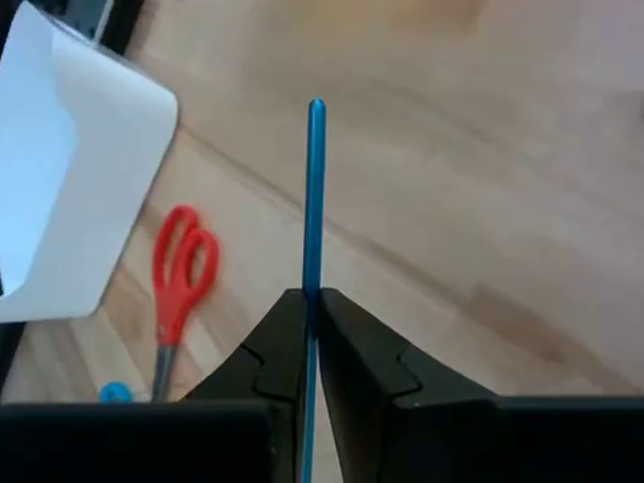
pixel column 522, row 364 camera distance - 5.1 inches
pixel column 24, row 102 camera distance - 12.2 inches
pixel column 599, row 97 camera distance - 5.1 inches
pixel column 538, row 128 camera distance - 5.4 inches
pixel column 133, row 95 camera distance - 9.7 inches
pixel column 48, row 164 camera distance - 13.4 inches
